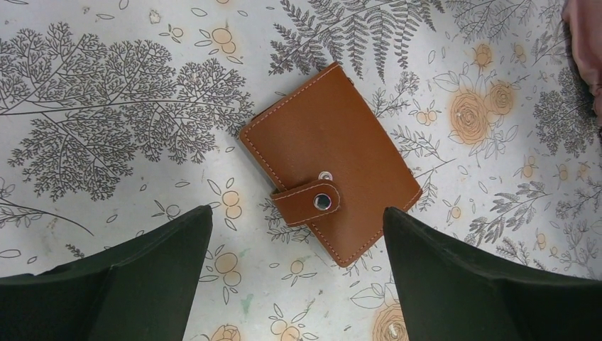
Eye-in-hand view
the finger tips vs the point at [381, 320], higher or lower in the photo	higher
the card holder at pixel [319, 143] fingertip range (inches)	2.0
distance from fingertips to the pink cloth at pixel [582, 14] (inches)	13.3
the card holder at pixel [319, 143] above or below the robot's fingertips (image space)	above
